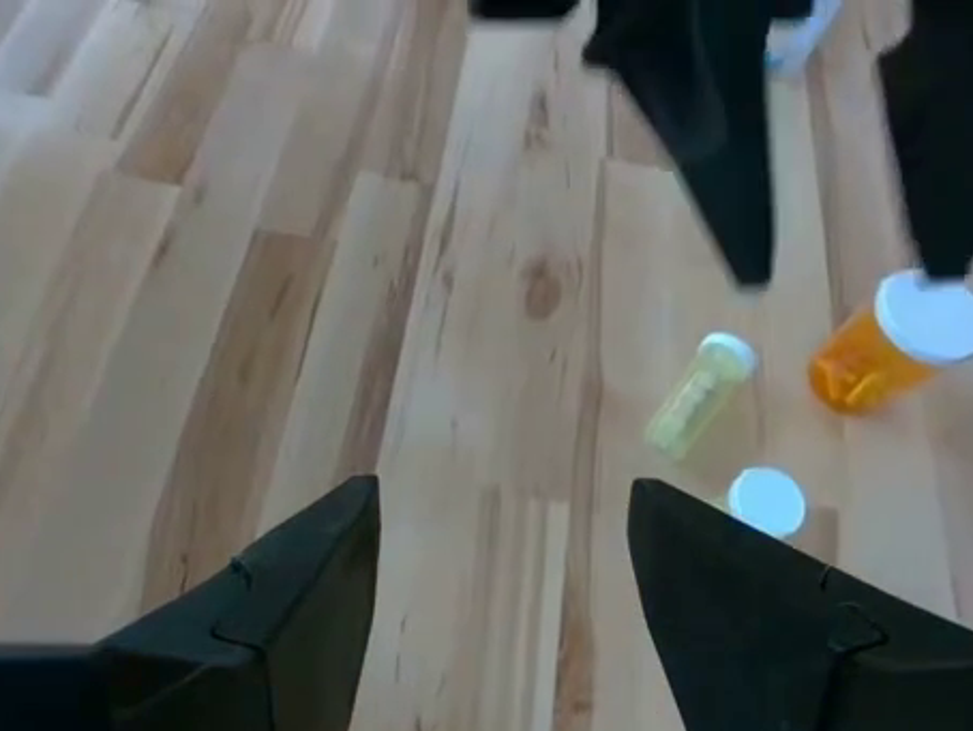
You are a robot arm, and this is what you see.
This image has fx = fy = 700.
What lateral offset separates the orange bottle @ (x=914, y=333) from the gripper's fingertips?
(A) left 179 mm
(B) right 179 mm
(B)
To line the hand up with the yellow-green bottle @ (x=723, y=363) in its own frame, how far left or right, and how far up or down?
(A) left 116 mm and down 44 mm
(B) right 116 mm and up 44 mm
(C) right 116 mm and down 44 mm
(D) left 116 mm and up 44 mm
(C)
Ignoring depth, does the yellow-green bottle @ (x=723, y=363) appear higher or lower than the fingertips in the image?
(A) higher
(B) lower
(A)
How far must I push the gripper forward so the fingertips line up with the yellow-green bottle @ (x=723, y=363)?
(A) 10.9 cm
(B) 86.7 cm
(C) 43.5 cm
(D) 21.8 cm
(D)
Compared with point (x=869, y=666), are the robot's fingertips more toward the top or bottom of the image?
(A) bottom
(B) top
(B)
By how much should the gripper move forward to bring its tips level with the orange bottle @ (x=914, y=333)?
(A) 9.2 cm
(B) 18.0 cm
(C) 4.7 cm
(B)
